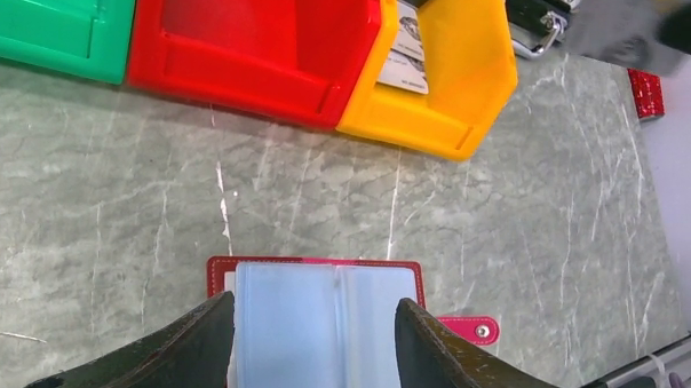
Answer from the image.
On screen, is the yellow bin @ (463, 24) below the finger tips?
no
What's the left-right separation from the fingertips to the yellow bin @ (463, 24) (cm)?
right by 10.3 cm
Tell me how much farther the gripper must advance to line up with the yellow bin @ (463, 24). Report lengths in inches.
10.6 in
